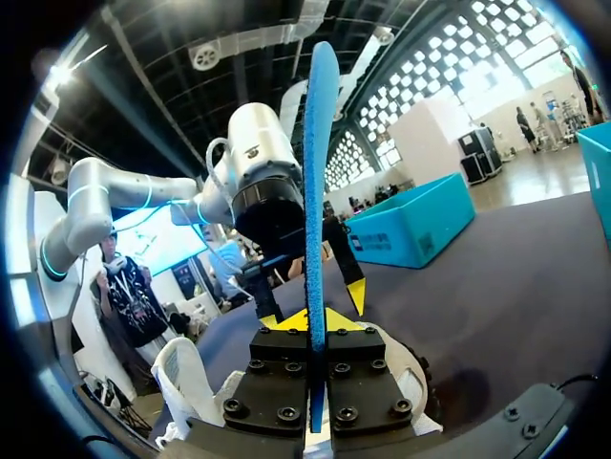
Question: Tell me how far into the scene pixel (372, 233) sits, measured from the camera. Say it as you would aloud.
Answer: Fifty-one centimetres

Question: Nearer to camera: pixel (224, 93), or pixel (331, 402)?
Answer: Pixel (331, 402)

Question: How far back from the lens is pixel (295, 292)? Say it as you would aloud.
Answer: Sixty-nine centimetres

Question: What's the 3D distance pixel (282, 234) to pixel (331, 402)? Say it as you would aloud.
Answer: Nineteen centimetres

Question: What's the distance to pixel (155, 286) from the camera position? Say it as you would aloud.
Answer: Three hundred four centimetres

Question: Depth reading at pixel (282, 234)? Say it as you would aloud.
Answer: Twenty-two centimetres

